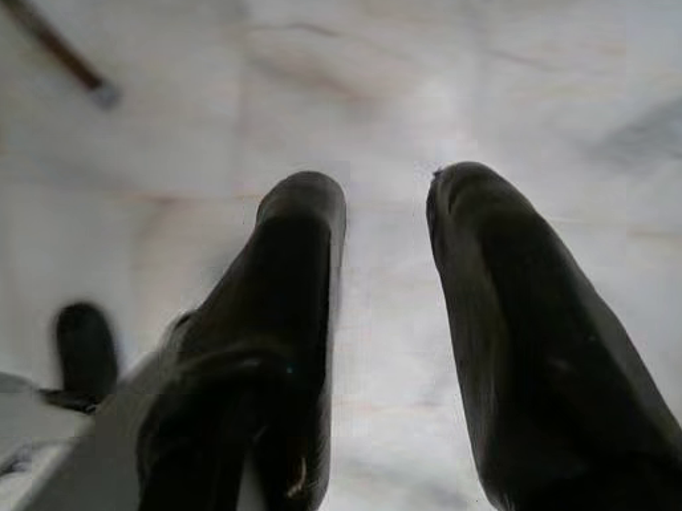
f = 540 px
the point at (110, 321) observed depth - 65.8 centimetres
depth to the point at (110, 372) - 65.3 centimetres
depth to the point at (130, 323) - 65.7 centimetres
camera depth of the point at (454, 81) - 63.0 centimetres
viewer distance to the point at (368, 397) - 66.5 centimetres
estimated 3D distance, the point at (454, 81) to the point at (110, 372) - 53.9 centimetres
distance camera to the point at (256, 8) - 63.1 centimetres
